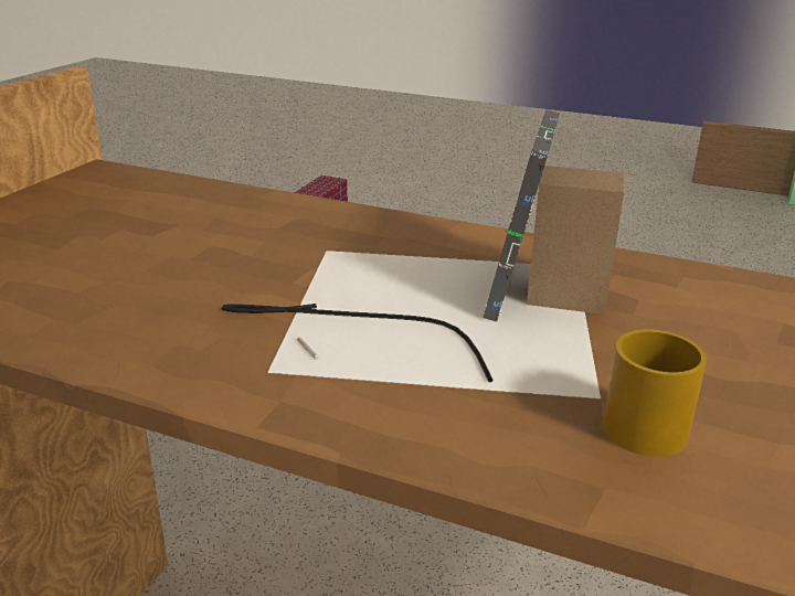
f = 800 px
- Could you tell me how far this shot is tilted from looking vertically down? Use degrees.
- 62 degrees
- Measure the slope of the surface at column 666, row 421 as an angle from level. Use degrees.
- 90 degrees
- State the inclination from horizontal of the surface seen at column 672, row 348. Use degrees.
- 90 degrees
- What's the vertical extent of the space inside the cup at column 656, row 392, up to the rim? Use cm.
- 7.5cm
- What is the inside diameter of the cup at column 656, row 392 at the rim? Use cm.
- 6.1cm
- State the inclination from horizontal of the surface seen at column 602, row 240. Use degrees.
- 90 degrees
